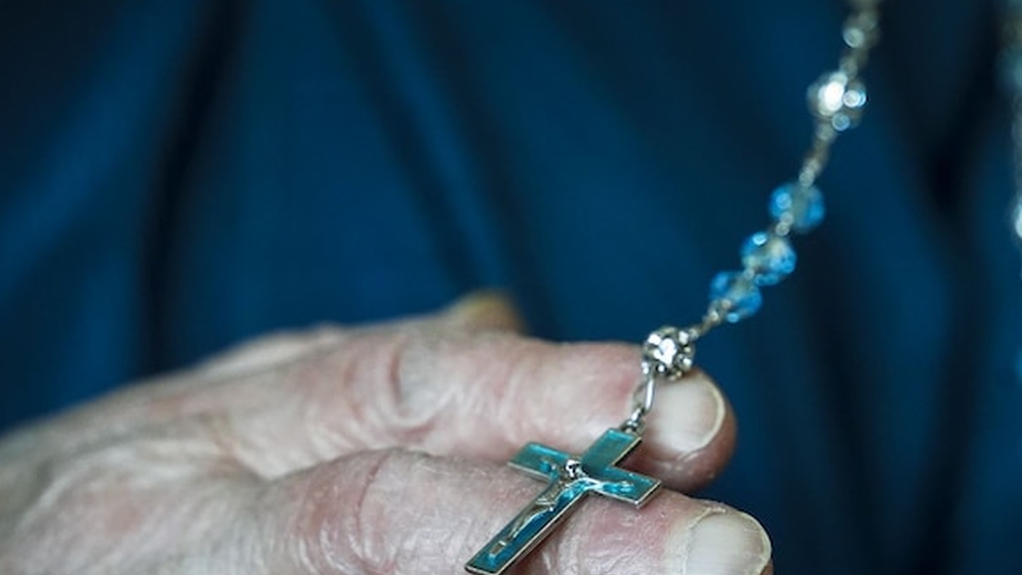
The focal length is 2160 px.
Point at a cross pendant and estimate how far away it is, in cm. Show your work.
Position in the image: (561, 496)
Edge pixels: (464, 568), (639, 439)
Size in the image = sqrt((639 - 464)^2 + (568 - 439)^2) = 217 px
Actual size: about 2.6 cm
Distance = focal length * actual size / size in the image = 2160 * 2.6 / 217 = 25.9 cm
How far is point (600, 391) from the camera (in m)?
0.280
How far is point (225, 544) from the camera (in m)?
0.286
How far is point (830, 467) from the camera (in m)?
0.366
